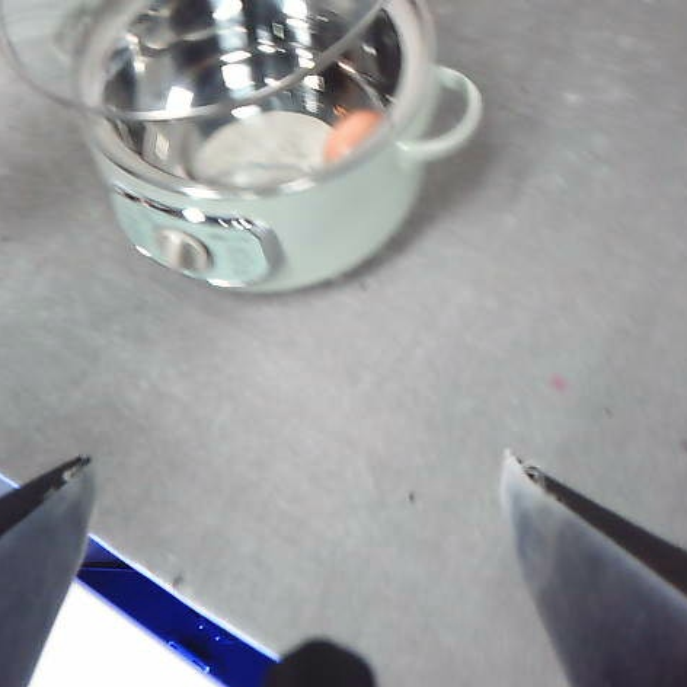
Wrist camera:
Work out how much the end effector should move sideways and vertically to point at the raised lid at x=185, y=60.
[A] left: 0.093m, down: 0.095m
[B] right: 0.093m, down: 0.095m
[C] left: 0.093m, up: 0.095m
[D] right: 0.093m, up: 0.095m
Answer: C
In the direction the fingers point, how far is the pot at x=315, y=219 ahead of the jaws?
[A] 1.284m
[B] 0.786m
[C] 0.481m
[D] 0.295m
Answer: D
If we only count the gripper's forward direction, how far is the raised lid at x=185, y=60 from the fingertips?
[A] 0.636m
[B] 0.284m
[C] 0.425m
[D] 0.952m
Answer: C
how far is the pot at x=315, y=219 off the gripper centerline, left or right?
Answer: Right: 0.003m.
